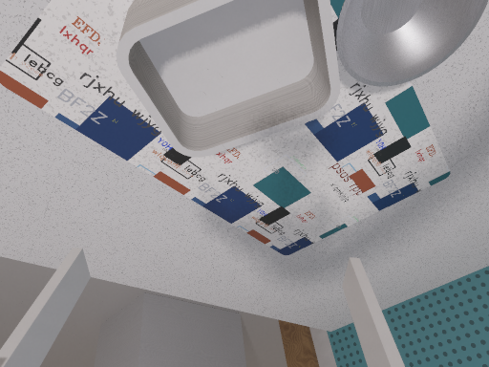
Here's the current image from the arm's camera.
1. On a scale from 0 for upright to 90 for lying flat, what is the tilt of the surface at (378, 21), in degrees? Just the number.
90
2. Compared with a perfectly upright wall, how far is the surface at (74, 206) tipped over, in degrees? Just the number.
90
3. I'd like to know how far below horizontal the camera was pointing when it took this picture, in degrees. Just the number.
42
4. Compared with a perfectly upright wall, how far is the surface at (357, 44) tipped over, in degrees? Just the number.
43
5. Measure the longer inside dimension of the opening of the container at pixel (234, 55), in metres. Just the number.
0.12
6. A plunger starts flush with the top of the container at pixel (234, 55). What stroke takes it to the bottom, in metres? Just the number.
0.05
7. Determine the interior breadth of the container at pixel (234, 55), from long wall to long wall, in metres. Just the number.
0.10
